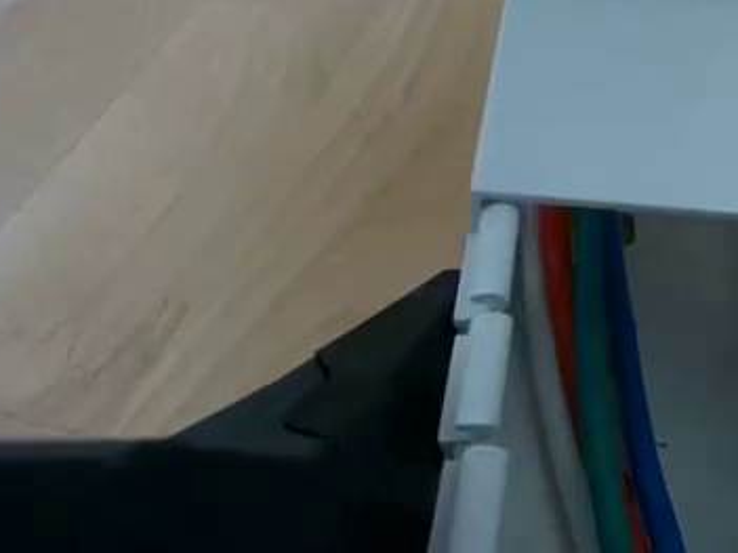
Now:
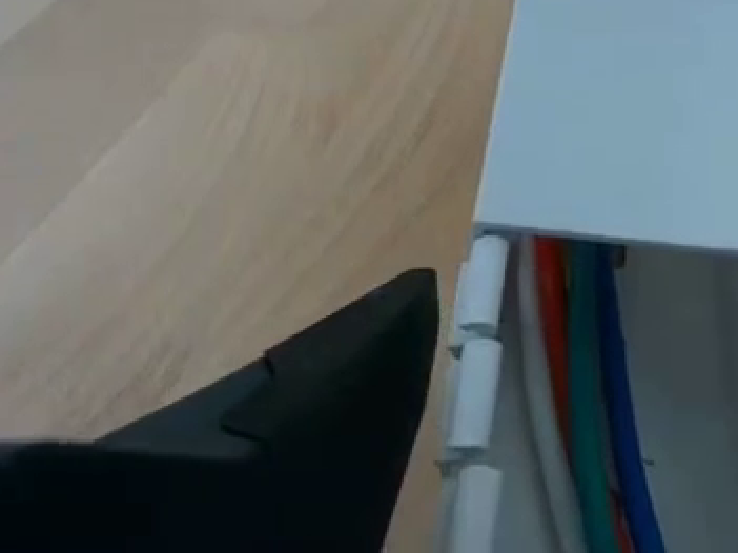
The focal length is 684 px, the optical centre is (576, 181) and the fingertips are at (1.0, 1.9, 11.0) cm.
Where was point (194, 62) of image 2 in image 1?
[180, 33]
